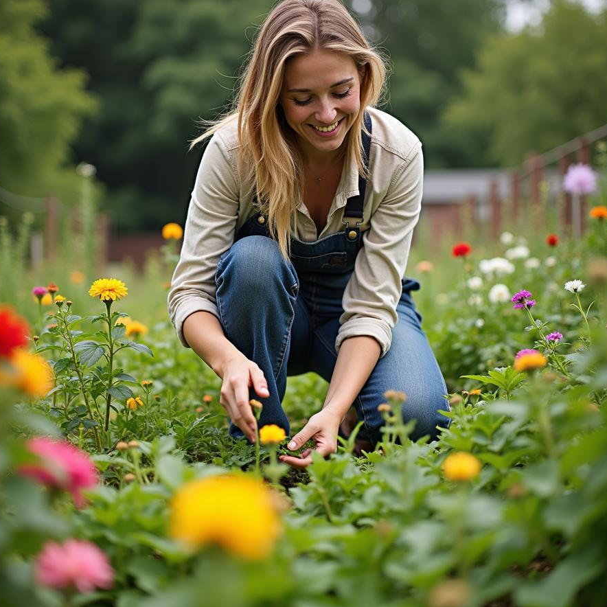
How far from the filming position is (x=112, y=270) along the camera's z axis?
12.2 meters

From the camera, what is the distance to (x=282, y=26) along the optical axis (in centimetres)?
213

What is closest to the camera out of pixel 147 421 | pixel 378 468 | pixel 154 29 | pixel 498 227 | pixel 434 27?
pixel 378 468

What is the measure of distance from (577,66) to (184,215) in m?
20.5

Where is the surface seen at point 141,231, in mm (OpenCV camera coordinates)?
(-5740, -2535, 27221)

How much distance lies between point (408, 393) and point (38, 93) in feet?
49.7

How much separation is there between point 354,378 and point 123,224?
24.9 meters

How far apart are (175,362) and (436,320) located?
4.62 ft

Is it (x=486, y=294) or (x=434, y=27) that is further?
(x=434, y=27)

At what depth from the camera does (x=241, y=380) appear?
1.75 meters

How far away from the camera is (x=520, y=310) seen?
10.2ft

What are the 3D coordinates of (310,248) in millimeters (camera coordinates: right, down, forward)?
(20, -172, 2412)

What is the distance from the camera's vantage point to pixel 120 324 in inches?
78.9

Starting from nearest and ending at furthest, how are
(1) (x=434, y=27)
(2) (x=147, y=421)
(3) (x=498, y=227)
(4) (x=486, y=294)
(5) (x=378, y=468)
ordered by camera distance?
(5) (x=378, y=468) < (2) (x=147, y=421) < (4) (x=486, y=294) < (3) (x=498, y=227) < (1) (x=434, y=27)

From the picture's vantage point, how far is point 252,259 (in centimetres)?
214

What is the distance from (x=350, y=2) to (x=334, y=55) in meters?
30.5

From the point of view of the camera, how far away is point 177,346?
2980mm

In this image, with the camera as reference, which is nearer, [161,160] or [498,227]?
[498,227]

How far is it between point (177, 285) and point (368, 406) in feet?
2.18

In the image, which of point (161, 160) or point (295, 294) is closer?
point (295, 294)

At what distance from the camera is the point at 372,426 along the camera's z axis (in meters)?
2.28

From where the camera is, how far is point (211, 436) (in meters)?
2.11

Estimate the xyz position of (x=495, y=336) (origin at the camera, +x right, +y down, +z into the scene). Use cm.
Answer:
(75, 13, 304)
